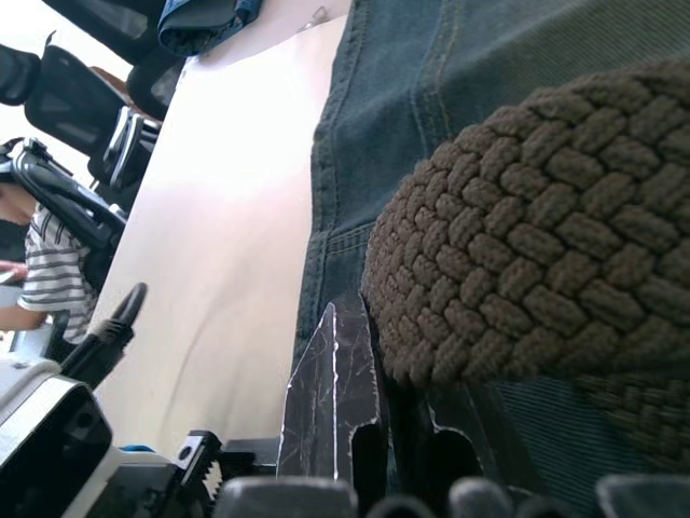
Pixel 256,281 and the braided belt at 528,236 sit about 0.247m from each other.
In this image, the depth of the braided belt at 528,236 is roughly 0.056m.
Pixel 313,287 appears at a camera distance of 0.210m.
